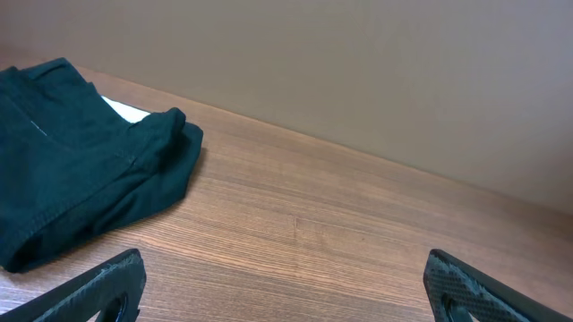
**Question:** Report the depth value at pixel (211, 32).
**Answer:** approximately 521 mm

**Question:** Need to know how much deeper pixel (242, 120) is than pixel (295, 283).
**Answer:** approximately 285 mm

**Question:** Tell me the distance from the camera to pixel (173, 185).
**Answer:** approximately 336 mm

**Question:** quick check: pixel (442, 76) or pixel (17, 154) closer to cam?
**Answer:** pixel (17, 154)

**Question:** need distance pixel (17, 154) to pixel (295, 283)
**Answer:** approximately 304 mm

